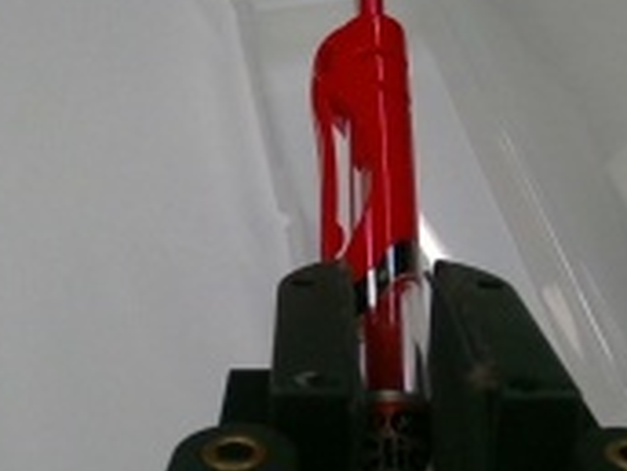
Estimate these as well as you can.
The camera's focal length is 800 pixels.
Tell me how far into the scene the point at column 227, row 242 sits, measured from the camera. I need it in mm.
242 millimetres
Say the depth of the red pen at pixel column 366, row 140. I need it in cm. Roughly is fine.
12 centimetres
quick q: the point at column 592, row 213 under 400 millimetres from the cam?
yep
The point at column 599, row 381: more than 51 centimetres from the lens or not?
nope
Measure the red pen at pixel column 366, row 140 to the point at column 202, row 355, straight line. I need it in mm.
116 millimetres
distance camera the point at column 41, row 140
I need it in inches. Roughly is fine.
11 inches
